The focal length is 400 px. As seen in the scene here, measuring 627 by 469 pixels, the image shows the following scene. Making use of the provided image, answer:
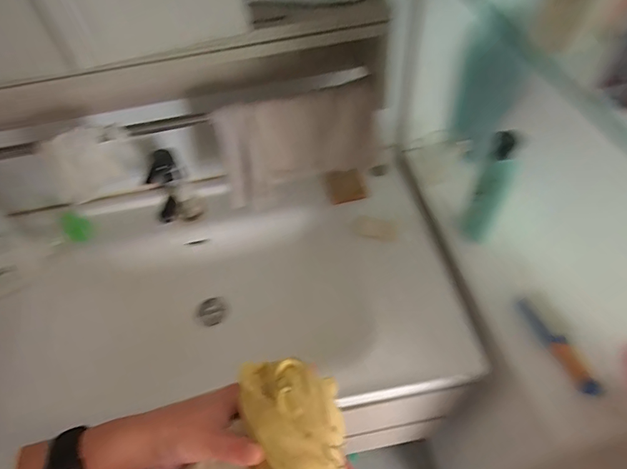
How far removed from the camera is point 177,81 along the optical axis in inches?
23.98

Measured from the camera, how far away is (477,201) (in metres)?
0.666

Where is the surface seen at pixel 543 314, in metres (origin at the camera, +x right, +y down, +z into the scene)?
(0.340, 0.119, 0.587)

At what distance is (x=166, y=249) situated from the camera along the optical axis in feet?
2.647

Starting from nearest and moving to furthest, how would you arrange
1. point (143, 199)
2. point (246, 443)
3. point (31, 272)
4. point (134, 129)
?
point (246, 443)
point (134, 129)
point (31, 272)
point (143, 199)

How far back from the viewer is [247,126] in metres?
0.596

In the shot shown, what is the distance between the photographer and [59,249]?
29.85 inches

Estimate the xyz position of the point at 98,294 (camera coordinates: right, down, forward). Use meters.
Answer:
(-0.424, 0.118, 0.785)

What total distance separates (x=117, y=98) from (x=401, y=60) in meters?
0.498

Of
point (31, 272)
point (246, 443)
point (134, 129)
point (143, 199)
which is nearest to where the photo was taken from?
point (246, 443)

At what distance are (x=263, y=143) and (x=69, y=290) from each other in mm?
485

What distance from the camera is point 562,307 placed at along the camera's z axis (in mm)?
572

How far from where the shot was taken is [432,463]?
117.7cm

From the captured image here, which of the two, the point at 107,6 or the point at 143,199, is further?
the point at 143,199

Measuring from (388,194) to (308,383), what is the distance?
527mm

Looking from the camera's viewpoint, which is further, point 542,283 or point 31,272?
point 31,272

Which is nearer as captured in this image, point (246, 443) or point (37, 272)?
point (246, 443)

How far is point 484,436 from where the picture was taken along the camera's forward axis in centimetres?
75.8

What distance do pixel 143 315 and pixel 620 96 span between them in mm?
823

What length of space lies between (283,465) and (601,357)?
0.477 meters

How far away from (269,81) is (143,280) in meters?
0.464

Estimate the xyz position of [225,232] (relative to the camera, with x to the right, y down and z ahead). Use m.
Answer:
(-0.181, -0.005, 0.821)

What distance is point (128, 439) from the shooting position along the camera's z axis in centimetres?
32.5
